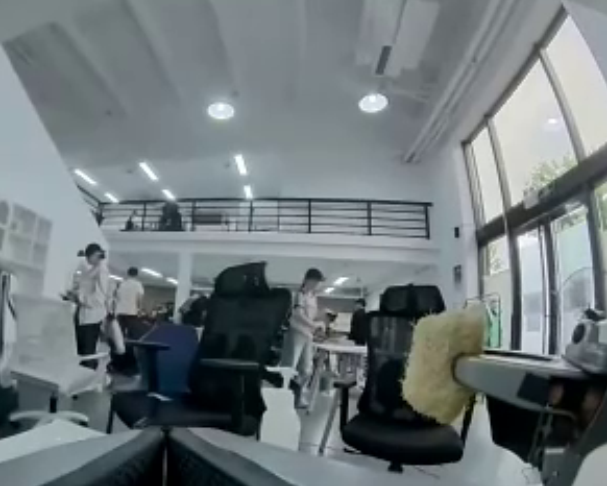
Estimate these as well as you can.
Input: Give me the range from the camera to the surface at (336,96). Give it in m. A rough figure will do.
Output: 6.7
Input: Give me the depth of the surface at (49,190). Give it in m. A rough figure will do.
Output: 3.0
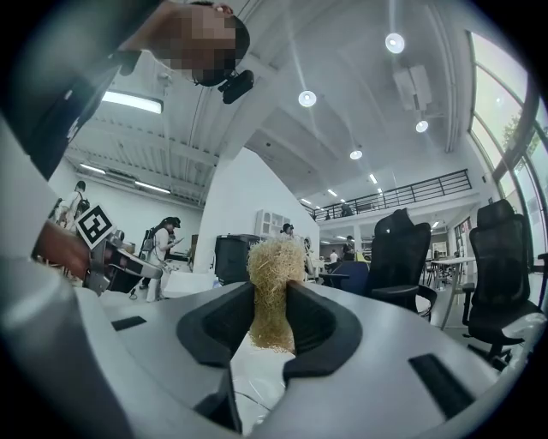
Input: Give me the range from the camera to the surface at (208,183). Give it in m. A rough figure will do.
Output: 3.0
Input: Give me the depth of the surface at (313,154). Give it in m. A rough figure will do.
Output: 6.2
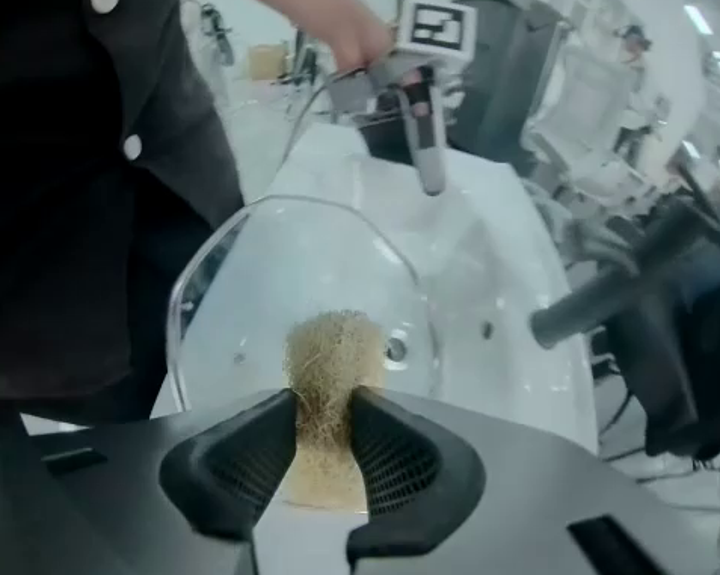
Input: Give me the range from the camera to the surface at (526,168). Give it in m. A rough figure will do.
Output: 1.2
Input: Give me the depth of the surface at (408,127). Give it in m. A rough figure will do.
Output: 0.2
